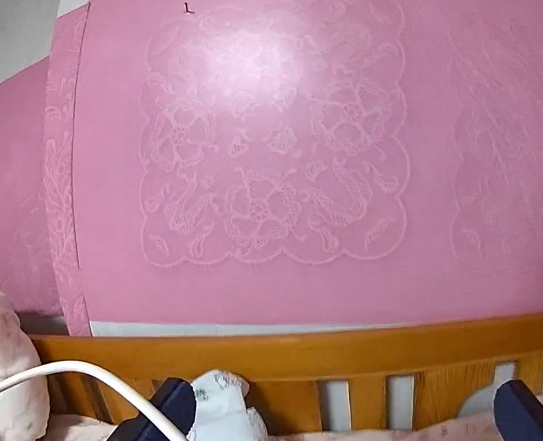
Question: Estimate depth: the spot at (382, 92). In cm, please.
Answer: 43.2

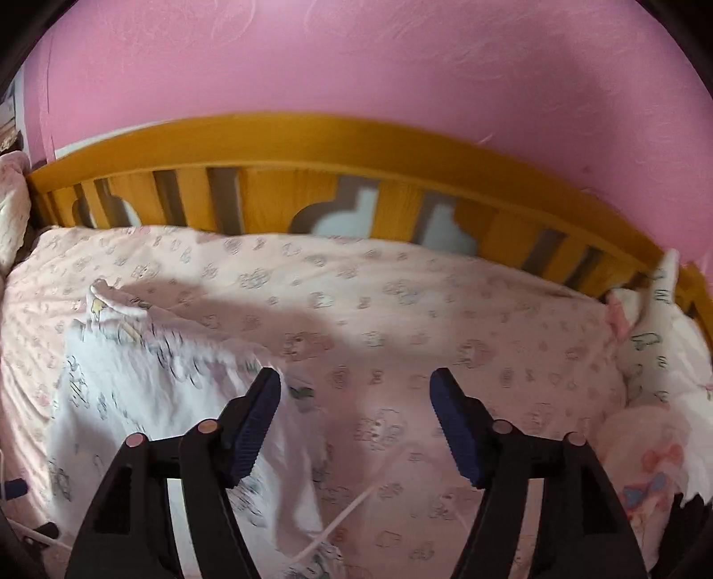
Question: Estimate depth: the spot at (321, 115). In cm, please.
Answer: 22.3

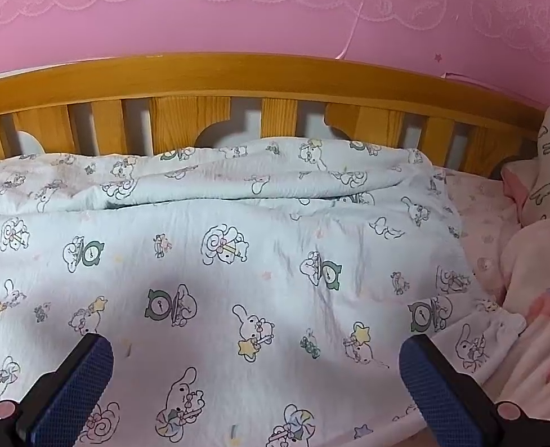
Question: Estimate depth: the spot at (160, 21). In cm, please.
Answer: 42.9

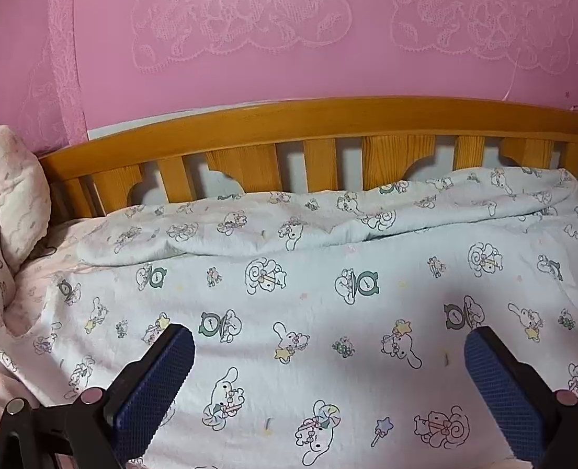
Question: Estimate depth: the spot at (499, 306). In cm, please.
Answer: 31.5

